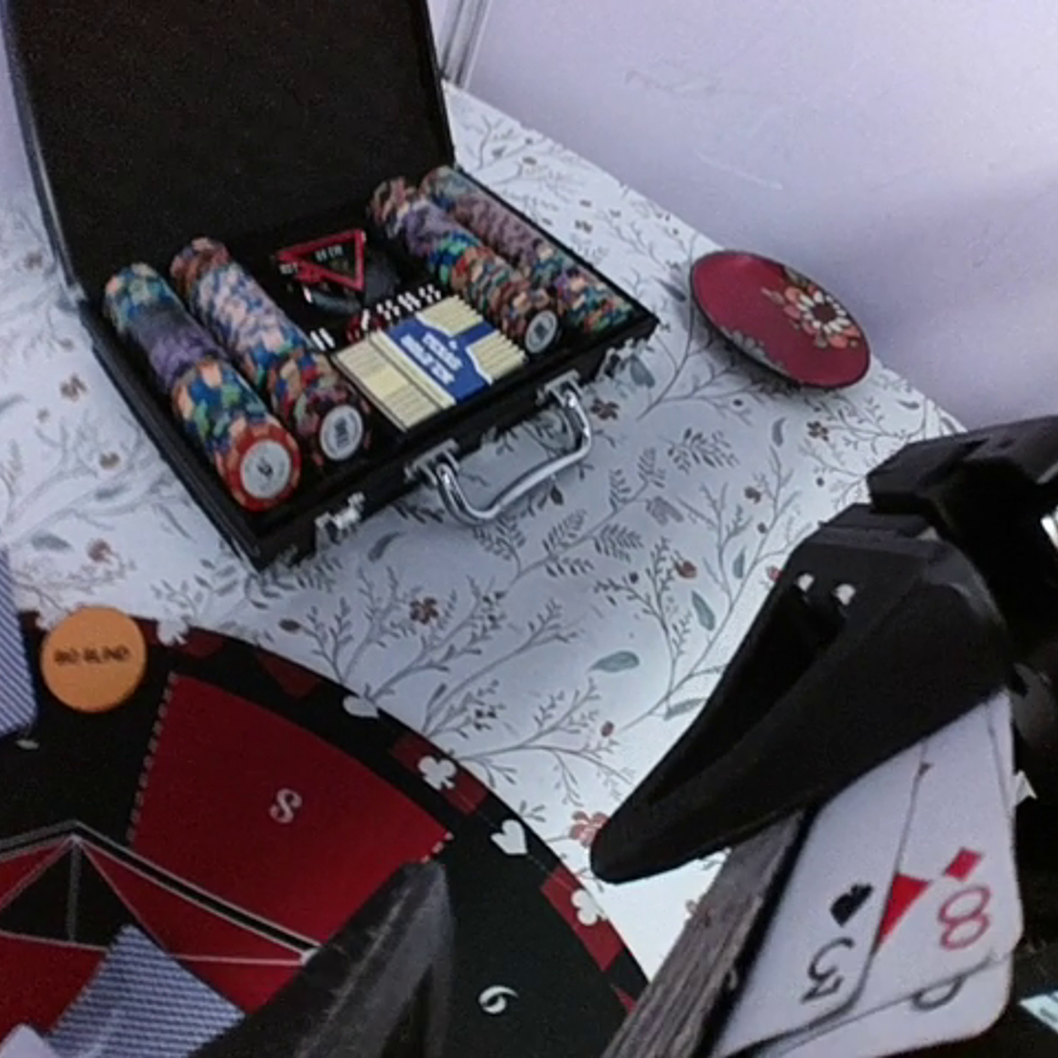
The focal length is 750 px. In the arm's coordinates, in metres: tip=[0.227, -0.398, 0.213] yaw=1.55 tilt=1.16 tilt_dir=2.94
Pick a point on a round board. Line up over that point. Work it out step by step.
Round board: at (221, 814)
Spot straight below the gripper: (438, 971)
Error right in the picture ≈ -0.093 m
Error up in the picture ≈ 0.045 m
Picture right, in the arm's axes = (cos(yaw), sin(yaw)) = (cos(1.55), sin(1.55)) = (0.021, 1.000)
Picture up, in the arm's axes = (-sin(yaw), cos(yaw)) = (-1.000, 0.021)
Move = error right × picture right + error up × picture up = -0.093 × (0.021, 1.000) + 0.045 × (-1.000, 0.021) = (-0.047, -0.092) m
New position = tip + move = (0.227, -0.398) + (-0.047, -0.092) = (0.180, -0.490) m
Length of the move = √((-0.047)² + (-0.092)²) = 0.103 m
Lined up before the move (within 0.02 m)? 0.103 ≥ 0.02, so no
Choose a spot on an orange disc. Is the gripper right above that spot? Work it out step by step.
Orange disc: at (95, 651)
Spot straight below the gripper: (438, 971)
Error right in the picture ≈ -0.165 m
Error up in the picture ≈ 0.098 m
Picture right, in the arm's axes = (cos(yaw), sin(yaw)) = (cos(1.55), sin(1.55)) = (0.021, 1.000)
Picture up, in the arm's axes = (-sin(yaw), cos(yaw)) = (-1.000, 0.021)
Move = error right × picture right + error up × picture up = -0.165 × (0.021, 1.000) + 0.098 × (-1.000, 0.021) = (-0.101, -0.163) m
New position = tip + move = (0.227, -0.398) + (-0.101, -0.163) = (0.126, -0.561) m
Length of the move = √((-0.101)² + (-0.163)²) = 0.192 m
Lined up (within 0.02 m)? 0.192 ≥ 0.02, so no
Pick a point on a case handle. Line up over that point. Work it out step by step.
Case handle: at (441, 468)
Spot straight below the gripper: (438, 971)
Error right in the picture ≈ -0.032 m
Error up in the picture ≈ 0.223 m
Picture right, in the arm's axes = (cos(yaw), sin(yaw)) = (cos(1.55), sin(1.55)) = (0.021, 1.000)
Picture up, in the arm's axes = (-sin(yaw), cos(yaw)) = (-1.000, 0.021)
Move = error right × picture right + error up × picture up = -0.032 × (0.021, 1.000) + 0.223 × (-1.000, 0.021) = (-0.224, -0.027) m
New position = tip + move = (0.227, -0.398) + (-0.224, -0.027) = (0.003, -0.425) m
Length of the move = √((-0.224)² + (-0.027)²) = 0.226 m
Lined up before the move (within 0.02 m)? 0.226 ≥ 0.02, so no
